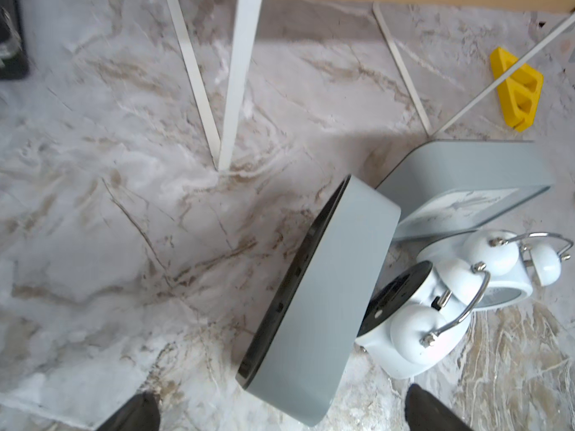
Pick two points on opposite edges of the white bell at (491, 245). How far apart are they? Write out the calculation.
Physical span: about 3.2 cm
Edges: (491, 230), (491, 273)
Apparent span = 273 - 230 = 43 px
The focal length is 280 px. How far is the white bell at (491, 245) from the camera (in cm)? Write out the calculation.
Distance from the camera = focal length * physical span / apparent span = 280 * 3.2 / 43 = 20.8 cm
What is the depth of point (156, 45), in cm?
28.3
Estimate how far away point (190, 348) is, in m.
0.221
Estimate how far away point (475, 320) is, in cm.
31.0
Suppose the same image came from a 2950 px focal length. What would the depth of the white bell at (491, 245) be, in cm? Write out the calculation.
Distance from the camera = focal length * physical span / apparent span = 2950 * 3.2 / 43 = 219.5 cm
